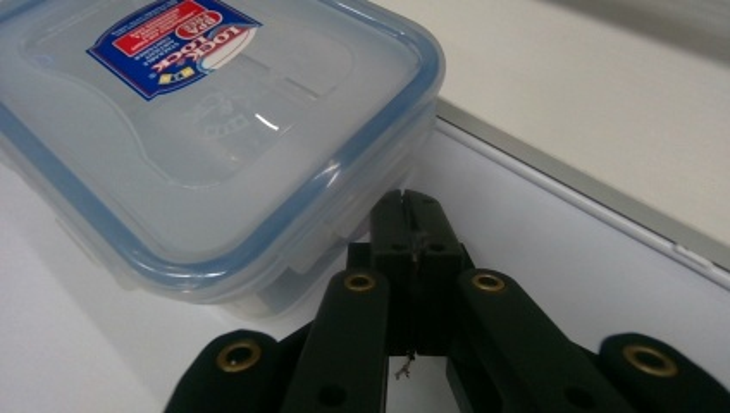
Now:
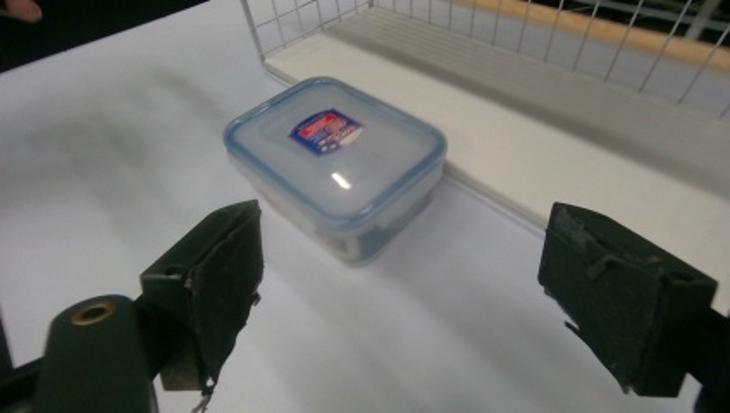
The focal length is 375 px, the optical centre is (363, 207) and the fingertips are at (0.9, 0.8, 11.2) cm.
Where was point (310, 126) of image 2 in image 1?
[141, 28]
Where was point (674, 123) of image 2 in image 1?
out of view
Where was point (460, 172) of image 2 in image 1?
[459, 114]
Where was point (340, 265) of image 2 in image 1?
[236, 319]
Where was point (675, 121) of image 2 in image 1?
out of view
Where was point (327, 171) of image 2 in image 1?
[173, 134]
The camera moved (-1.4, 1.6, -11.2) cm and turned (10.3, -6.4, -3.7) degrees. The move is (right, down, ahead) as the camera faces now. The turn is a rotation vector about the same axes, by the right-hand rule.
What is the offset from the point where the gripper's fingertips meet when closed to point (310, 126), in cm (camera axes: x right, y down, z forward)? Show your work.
Same point in image 1: (141, 28)
Lens distortion: small
With the camera's turn undone = (141, 28) rotated by (-10.3, 6.4, 3.7) degrees = (215, 101)
Parallax in x = 215 - 310 = -95 px
Pixels from centre = 215 - 363 = -148 px
Depth = (focal length · move right - pixels from centre · move ahead) / parallax = (375 · (-1.4) - (-148) · (-11.2)) / (-95) = (-525 - 1657.6) / (-95) = -2182.6 / (-95) = 23.0 cm
Right of the camera = (x - centre x) · depth / focal length = (310 - 363) · 23.0 / 375 = -3.3 cm
Down from the camera = (y - centre y) · depth / focal length = (126 - 207) · 23.0 / 375 = -5.0 cm
Offset = (right, down, depth) - fingertips = (-3.3, -5.0, 23.0) - (0.9, 0.8, 11.2) = (-4.2, -5.8, 11.8) cm
Would closing now pinch that exact spot? no
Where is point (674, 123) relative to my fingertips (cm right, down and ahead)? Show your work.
Same point in image 1: out of view, so can't triangulate
Depth ≈ 25.2 cm
Right of the camera ≈ 21.1 cm
Down from the camera ≈ -5.8 cm
Offset = (right, down, depth) - fingertips = (21.1, -5.8, 25.2) - (0.9, 0.8, 11.2) = (20.2, -6.6, 14.0) cm
Would closing now pinch that exact spot? no
